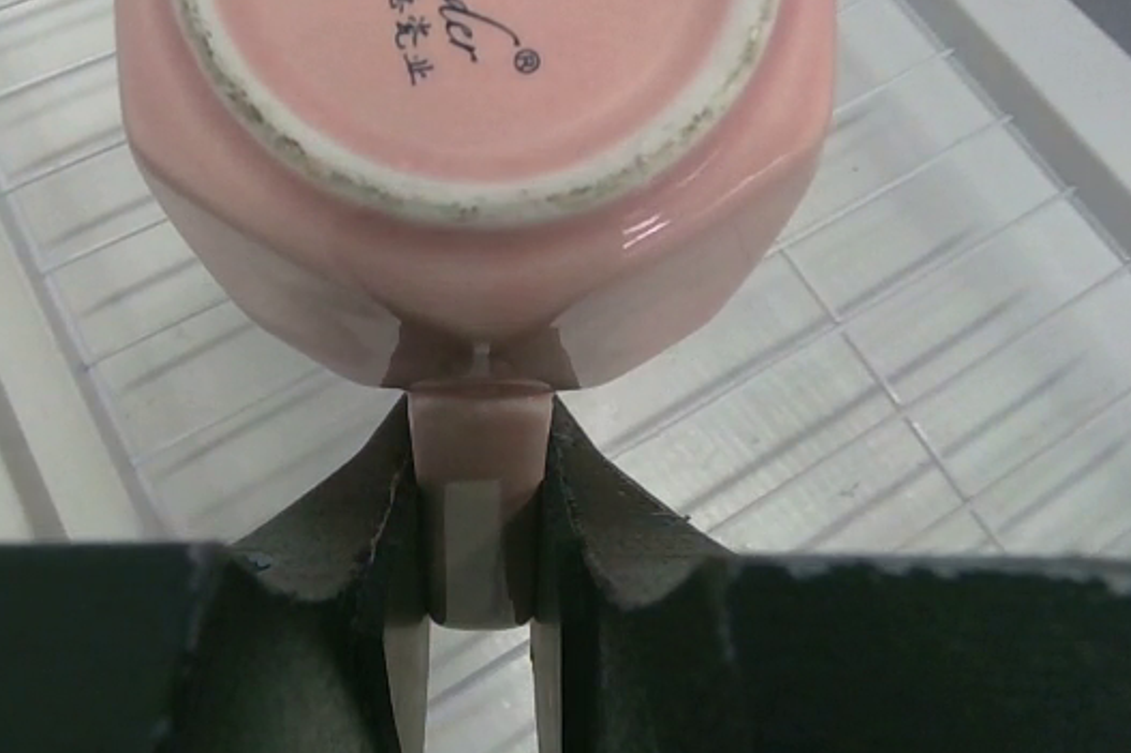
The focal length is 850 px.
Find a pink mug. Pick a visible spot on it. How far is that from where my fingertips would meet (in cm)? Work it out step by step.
Where the fingertips would meet: pixel (490, 402), depth ≈ 14.9 cm
Pink mug: pixel (477, 54), depth ≈ 6.4 cm
Ahead = object depth − fingertip depth = 6.4 − 14.9 = -8.5 cm
Right of the fingertips ≈ -0.1 cm
Down from the fingertips ≈ -3.7 cm
Straight-line distance = √(ahead² + right² + down²) = √((-8.5)² + (-0.1)² + (-3.7)²) = 9.3 cm
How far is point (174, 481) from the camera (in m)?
0.231
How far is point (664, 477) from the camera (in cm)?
24.3
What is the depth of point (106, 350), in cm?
24.2
